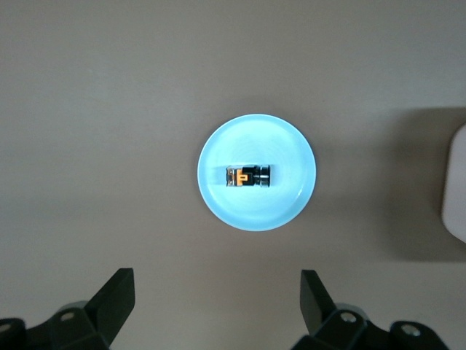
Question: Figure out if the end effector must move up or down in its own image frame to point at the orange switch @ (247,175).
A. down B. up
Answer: B

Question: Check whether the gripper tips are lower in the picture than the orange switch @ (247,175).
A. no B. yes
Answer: B

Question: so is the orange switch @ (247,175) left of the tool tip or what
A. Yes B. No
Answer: B

